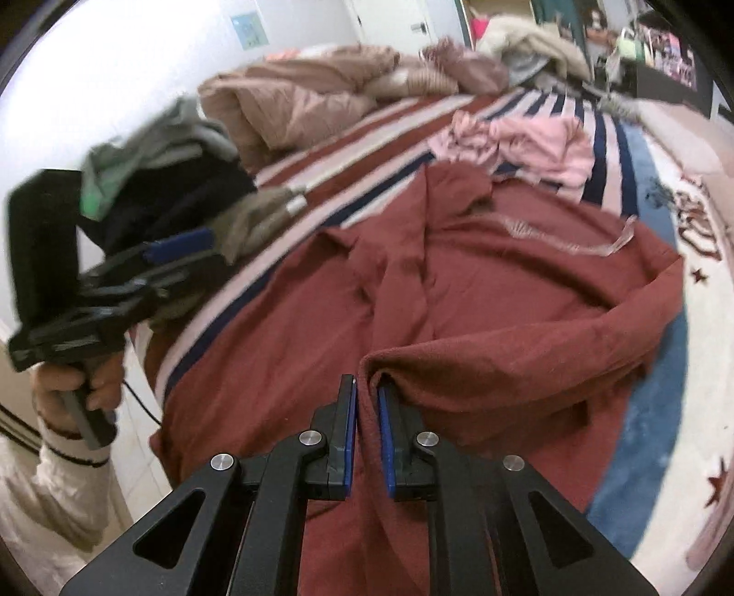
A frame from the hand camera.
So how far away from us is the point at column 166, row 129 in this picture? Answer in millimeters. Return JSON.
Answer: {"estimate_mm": 231}
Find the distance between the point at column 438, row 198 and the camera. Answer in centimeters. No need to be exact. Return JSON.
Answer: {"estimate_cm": 27}
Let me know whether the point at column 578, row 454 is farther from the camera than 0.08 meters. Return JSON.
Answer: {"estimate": true}
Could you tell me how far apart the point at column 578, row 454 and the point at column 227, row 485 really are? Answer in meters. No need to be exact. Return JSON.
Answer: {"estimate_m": 0.18}
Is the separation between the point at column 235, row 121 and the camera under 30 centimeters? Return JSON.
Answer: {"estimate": false}
